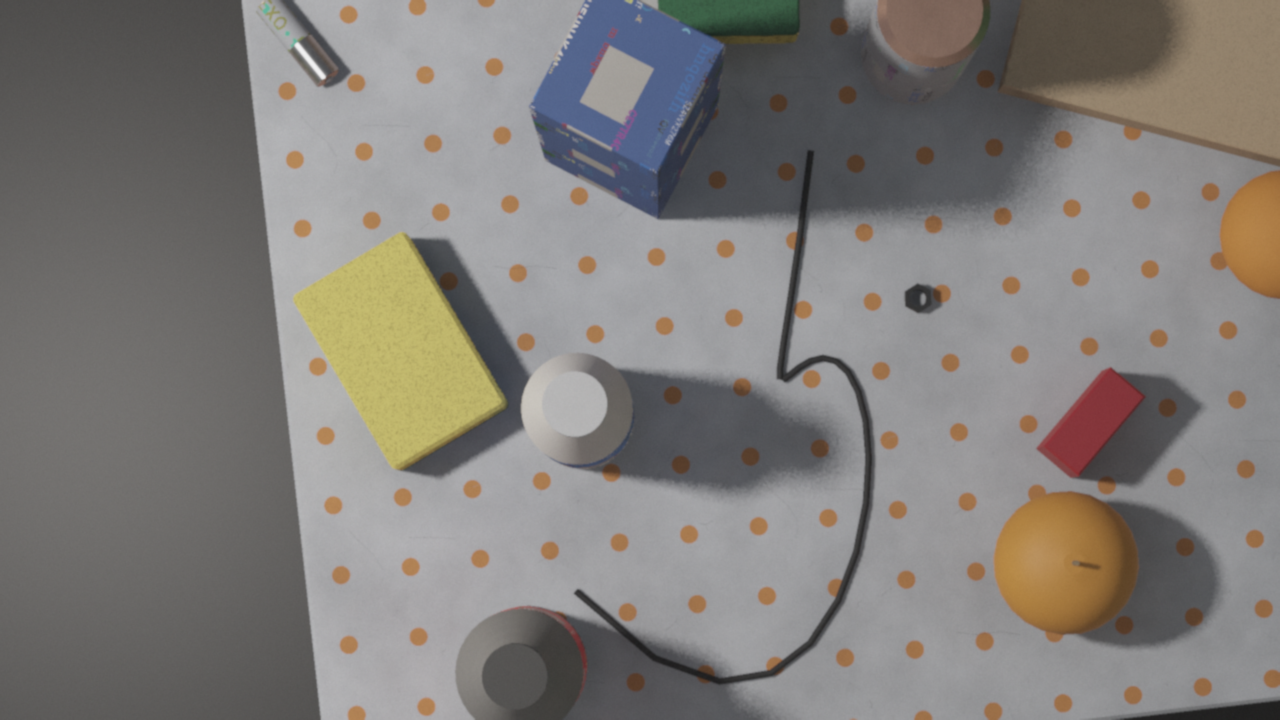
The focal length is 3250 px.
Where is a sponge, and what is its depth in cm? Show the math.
Pixel: (400, 351)
Endpoints: (348, 263), (453, 440)
Apparent span = √((453 − 348)² + (440 − 263)²) = 206 px
Physical span ≈ 10.2 cm
Depth = focal length × physical span ÷ apparent span = 3250 × 10.2 ÷ 206 = 160.9 cm
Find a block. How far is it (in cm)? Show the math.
Pixel: (1090, 422)
Endpoints: (1055, 464), (1126, 380)
Apparent span = √((1126 − 1055)² + (464 − 380)²) = 110 px
Physical span ≈ 5.4 cm
Depth = focal length × physical span ÷ apparent span = 3250 × 5.4 ÷ 110 = 159.5 cm
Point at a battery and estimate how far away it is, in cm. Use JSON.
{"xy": [297, 41], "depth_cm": 163.7}
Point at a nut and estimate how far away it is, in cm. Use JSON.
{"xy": [921, 289], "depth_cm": 163.4}
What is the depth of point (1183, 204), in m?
1.643
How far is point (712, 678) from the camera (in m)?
1.627
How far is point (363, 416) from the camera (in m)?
1.607
